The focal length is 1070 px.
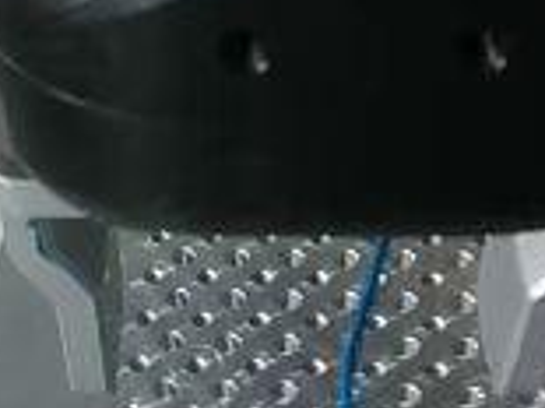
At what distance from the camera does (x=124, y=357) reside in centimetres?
36.4

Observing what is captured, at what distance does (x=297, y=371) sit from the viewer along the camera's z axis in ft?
1.171

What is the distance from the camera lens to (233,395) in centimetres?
35.1

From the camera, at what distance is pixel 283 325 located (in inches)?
14.61

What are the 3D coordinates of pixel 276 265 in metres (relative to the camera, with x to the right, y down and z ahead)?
(0.001, 0.023, 0.391)

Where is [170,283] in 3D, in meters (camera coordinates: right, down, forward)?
(-0.037, 0.029, 0.388)

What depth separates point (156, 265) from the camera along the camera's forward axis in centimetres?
39.5

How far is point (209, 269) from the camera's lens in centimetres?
39.2

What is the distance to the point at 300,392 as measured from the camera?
351 mm

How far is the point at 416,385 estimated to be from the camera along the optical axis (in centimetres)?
35.0

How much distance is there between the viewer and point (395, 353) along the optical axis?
36.0cm
